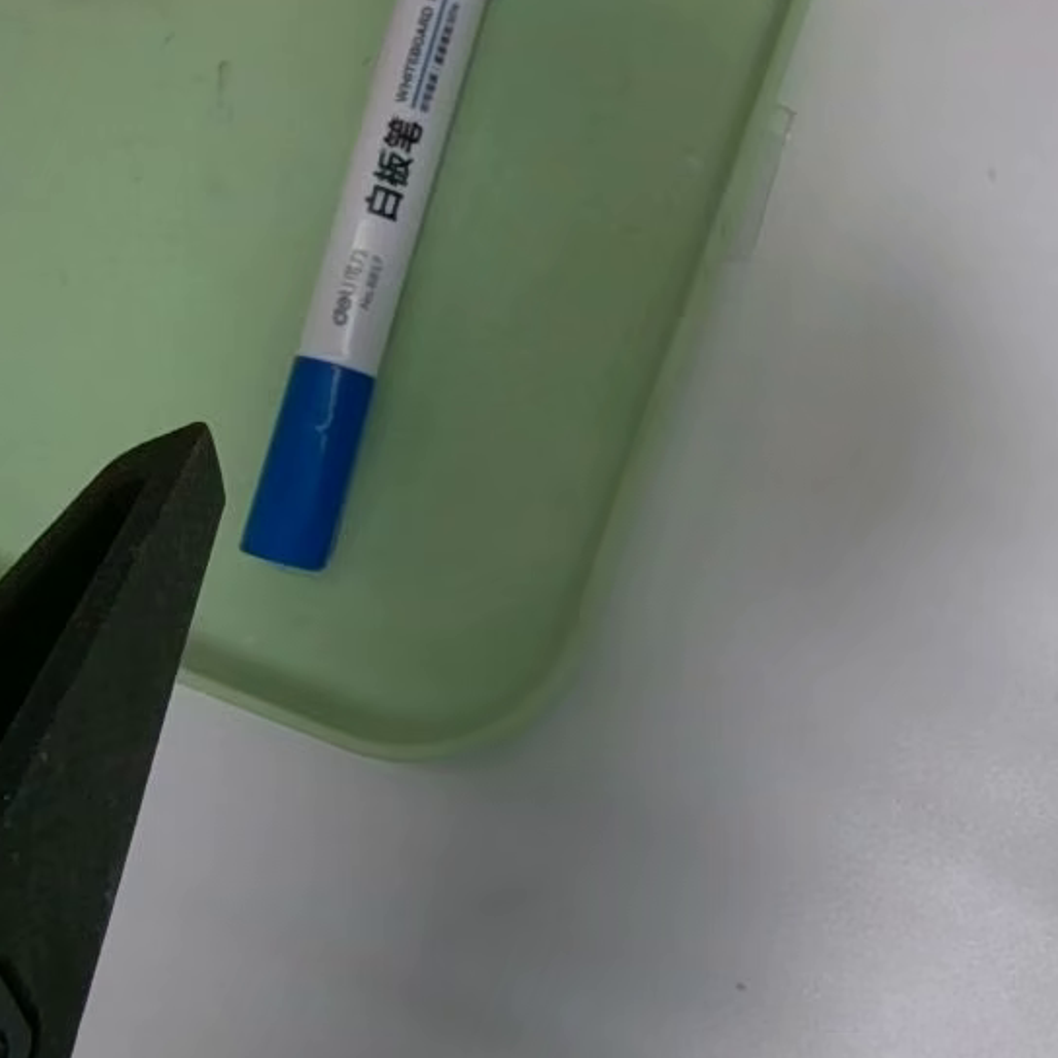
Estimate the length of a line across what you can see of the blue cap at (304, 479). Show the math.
Physical span ≈ 3.8 cm
Edges: (282, 563), (336, 364)
Span in pixels = √((336 - 282)² + (563 - 364)²) = 206 px
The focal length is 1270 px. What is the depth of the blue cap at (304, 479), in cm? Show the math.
Distance from the camera = focal length × physical span / span in pixels = 1270 × 3.8 / 206 = 23.4 cm
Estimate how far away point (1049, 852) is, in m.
0.226
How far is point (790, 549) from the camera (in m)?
0.236
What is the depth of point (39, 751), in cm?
7.8
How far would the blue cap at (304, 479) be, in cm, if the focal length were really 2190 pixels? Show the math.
Distance from the camera = focal length × physical span / span in pixels = 2190 × 3.8 / 206 = 40.4 cm
